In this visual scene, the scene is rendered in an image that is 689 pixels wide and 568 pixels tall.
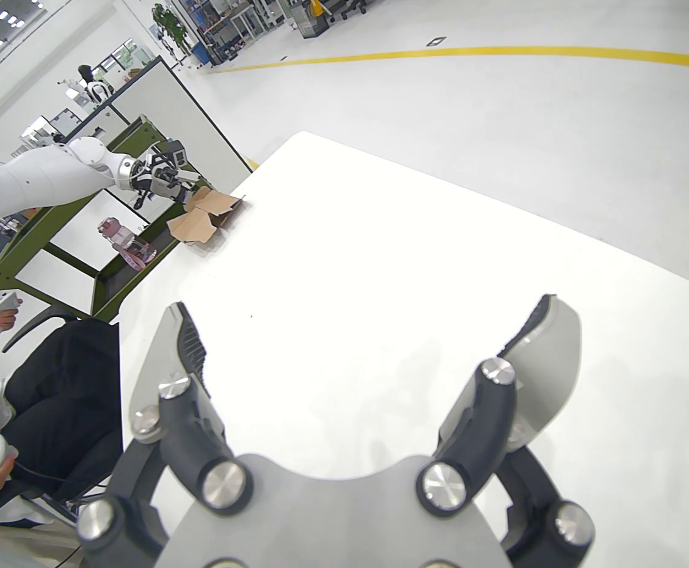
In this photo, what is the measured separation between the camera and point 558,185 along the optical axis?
1.002m

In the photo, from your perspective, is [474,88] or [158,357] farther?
[474,88]

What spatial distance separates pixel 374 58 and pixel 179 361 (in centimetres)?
292.0

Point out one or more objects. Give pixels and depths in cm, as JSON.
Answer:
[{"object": "green-framed cart", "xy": [120, 261], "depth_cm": 103.5}, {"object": "carton", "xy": [202, 218], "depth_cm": 60.1}]

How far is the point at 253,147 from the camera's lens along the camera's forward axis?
2.299m

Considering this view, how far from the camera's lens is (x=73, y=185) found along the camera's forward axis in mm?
555

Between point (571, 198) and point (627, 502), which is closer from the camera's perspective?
point (627, 502)

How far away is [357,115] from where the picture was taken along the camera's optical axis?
191.8 centimetres

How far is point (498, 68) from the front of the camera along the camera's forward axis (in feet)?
5.020

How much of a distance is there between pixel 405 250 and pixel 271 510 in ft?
1.089

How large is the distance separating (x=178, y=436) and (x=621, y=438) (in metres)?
0.272

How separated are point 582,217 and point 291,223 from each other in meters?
0.981

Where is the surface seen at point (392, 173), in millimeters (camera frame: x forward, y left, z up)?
(452, -76, 178)

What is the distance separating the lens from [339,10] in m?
3.133

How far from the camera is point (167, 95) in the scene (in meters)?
1.246

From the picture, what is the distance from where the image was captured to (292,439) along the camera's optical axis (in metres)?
0.305

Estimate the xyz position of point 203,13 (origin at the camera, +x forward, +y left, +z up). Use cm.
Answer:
(371.3, 195.5, 374.9)
